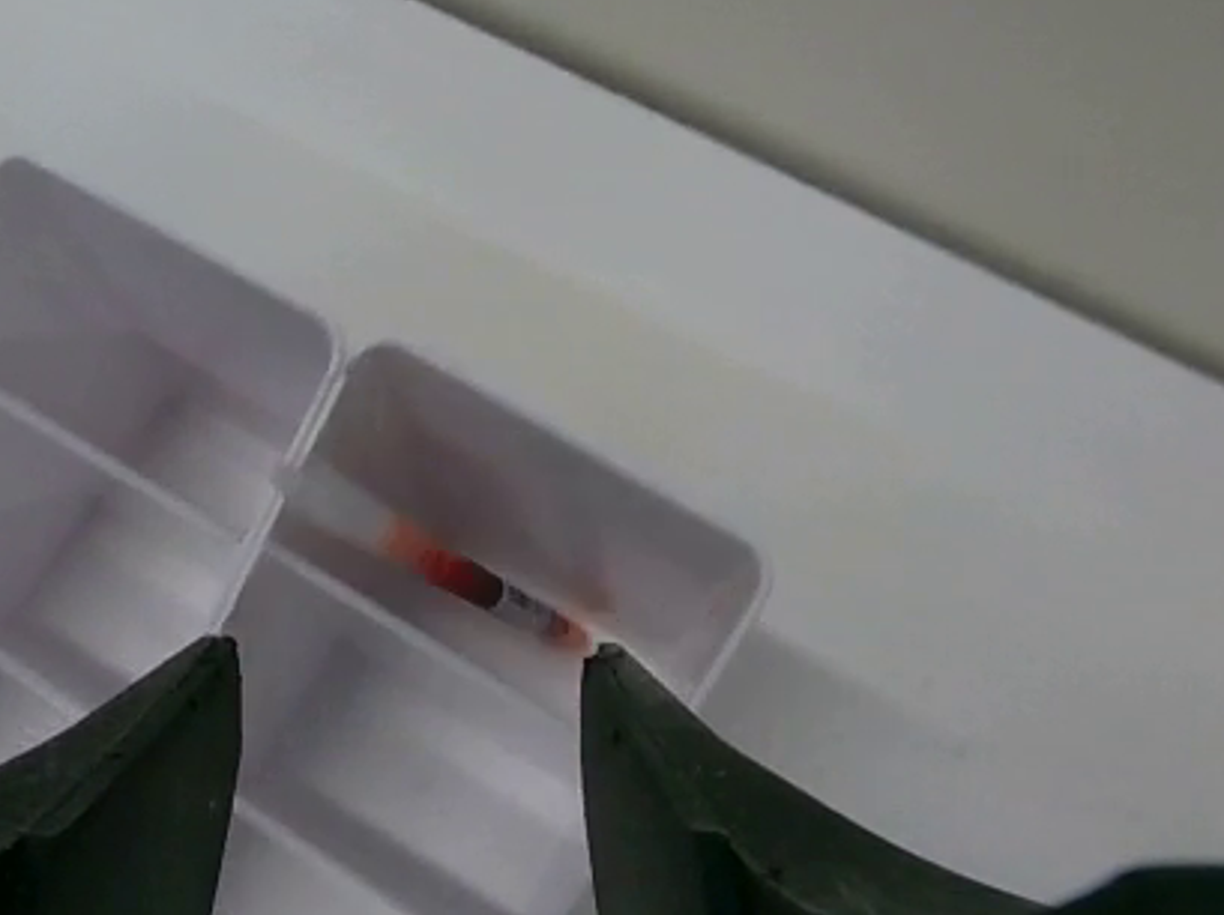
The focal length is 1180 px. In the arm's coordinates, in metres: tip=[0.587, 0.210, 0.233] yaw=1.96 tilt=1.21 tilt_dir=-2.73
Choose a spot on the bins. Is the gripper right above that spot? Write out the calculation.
Bins: at (145, 288)
Where the gripper would land: (466, 820)
Offset right in the image ≈ -0.077 m
Offset up in the image ≈ 0.119 m
Image right, in the arm's axes = (cos(yaw), sin(yaw)) = (cos(1.96), sin(1.96)) = (-0.379, 0.925)
Image up, in the arm's axes = (-sin(yaw), cos(yaw)) = (-0.925, -0.379)
Move = offset right × image right + offset up × image up = -0.077 × (-0.379, 0.925) + 0.119 × (-0.925, -0.379) = (-0.081, -0.116) m
Goal = tip + move = (0.587, 0.210) + (-0.081, -0.116) = (0.506, 0.094) m
Distance to move = √((-0.081)² + (-0.116)²) = 0.141 m
Lined up (within 0.02 m)? 0.141 ≥ 0.02, so no
